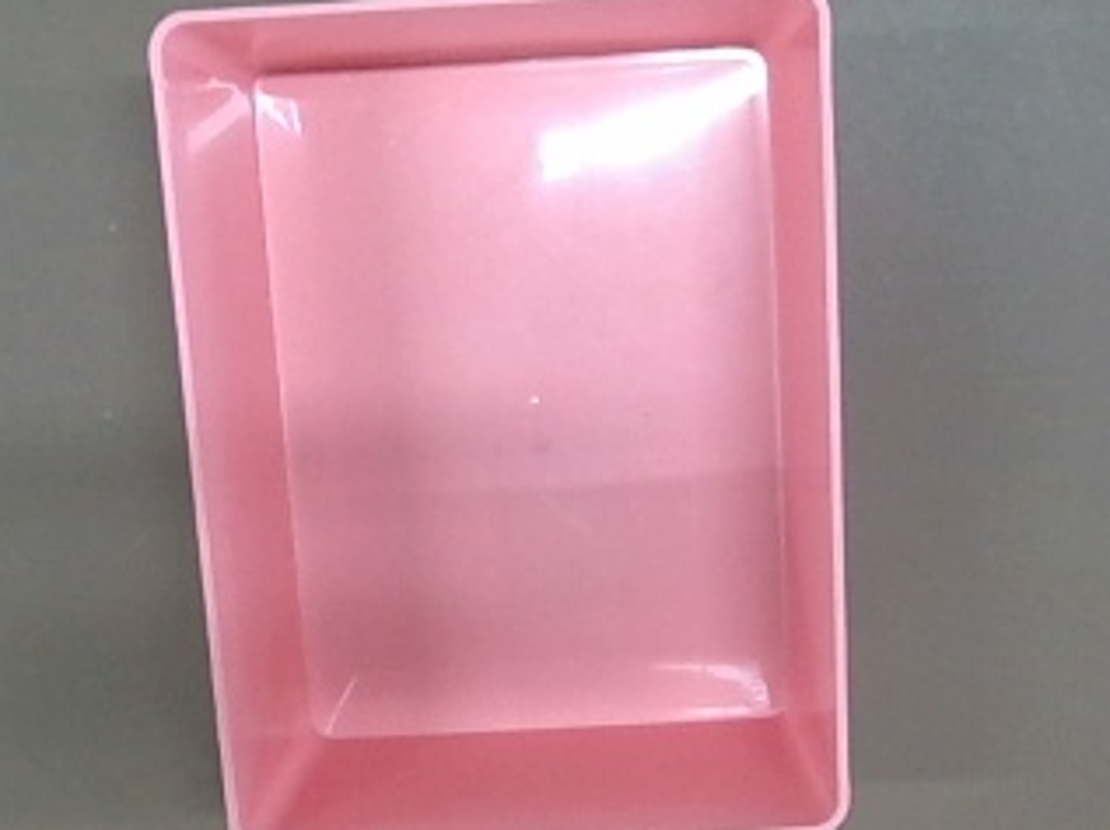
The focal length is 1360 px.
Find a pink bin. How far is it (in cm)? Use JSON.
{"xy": [505, 239], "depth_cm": 58.5}
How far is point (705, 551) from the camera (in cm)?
60.6
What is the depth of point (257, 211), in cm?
58.0
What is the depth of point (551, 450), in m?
0.599
